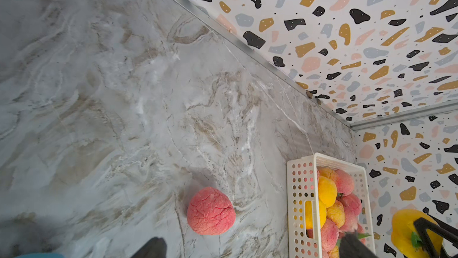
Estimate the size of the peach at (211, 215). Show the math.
Real size ≈ 6.1 cm
Edges: (195, 194), (224, 231)
Size in pixels = √((224 - 195)² + (231 - 194)²) = 47 px
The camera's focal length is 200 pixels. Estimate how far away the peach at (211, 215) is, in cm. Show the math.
Distance = focal length · real size / size in pixels = 200 · 6.1 / 47 = 26.0 cm
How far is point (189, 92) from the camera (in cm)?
32.2
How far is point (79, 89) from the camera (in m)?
0.223
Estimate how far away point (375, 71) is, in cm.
55.5
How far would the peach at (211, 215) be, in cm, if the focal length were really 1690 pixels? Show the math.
Distance = focal length · real size / size in pixels = 1690 · 6.1 / 47 = 219.3 cm
